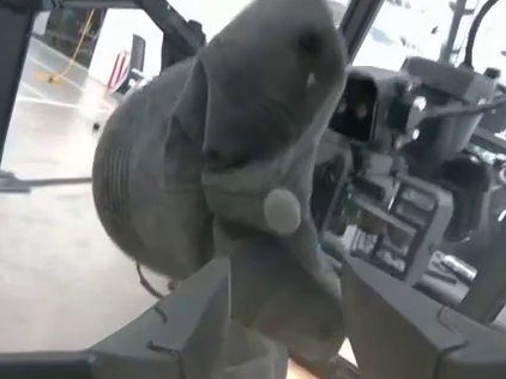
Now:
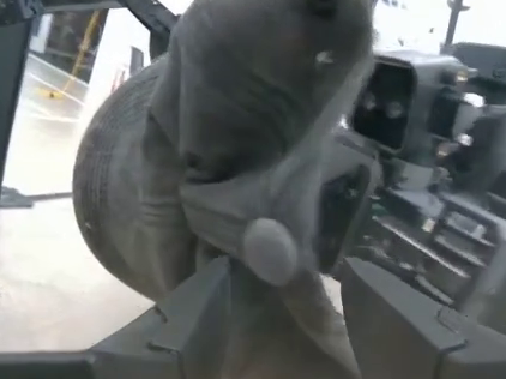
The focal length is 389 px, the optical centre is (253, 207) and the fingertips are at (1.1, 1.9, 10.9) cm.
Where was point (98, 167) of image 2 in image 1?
[118, 162]
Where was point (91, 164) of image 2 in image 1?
[111, 161]
